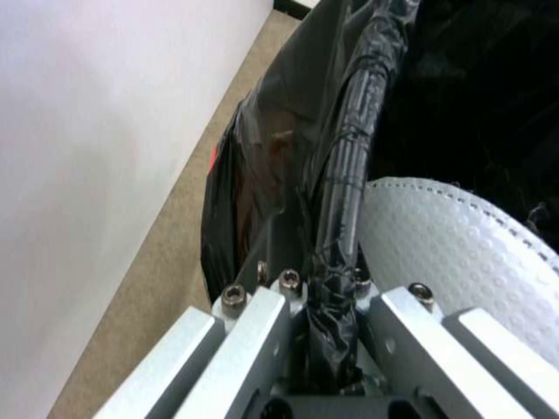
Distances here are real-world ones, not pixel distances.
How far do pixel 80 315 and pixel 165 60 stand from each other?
0.326 metres

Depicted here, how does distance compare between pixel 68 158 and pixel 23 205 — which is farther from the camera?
pixel 68 158

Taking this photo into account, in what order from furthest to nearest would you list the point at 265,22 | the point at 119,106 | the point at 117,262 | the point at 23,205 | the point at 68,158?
the point at 265,22
the point at 117,262
the point at 119,106
the point at 68,158
the point at 23,205

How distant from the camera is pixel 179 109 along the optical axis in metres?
0.576

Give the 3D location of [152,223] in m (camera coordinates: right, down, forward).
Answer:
(-0.252, 0.024, 0.569)

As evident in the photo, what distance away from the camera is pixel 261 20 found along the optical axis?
1.121 meters

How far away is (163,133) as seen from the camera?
1.745ft

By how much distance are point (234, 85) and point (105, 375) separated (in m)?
0.685

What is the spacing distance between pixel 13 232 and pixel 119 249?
0.198 m

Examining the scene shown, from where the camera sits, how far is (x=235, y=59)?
2.912 ft

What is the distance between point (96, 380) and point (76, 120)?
322mm

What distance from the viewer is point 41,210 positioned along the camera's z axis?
0.302 metres

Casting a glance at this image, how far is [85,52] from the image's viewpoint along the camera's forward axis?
12.31 inches

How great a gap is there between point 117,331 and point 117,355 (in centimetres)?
3.1

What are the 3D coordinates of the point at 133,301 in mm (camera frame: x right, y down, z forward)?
(-270, 132, 529)

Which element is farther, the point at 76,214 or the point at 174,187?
the point at 174,187

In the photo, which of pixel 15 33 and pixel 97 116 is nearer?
pixel 15 33

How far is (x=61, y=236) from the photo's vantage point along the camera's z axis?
339 mm

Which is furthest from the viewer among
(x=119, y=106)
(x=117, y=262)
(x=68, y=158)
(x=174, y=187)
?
(x=174, y=187)

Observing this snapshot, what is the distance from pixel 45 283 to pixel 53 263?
0.018 m

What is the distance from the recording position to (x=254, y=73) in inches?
38.05

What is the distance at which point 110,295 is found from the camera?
0.476 meters

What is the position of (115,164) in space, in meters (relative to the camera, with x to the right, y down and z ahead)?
(-0.236, -0.046, 0.410)
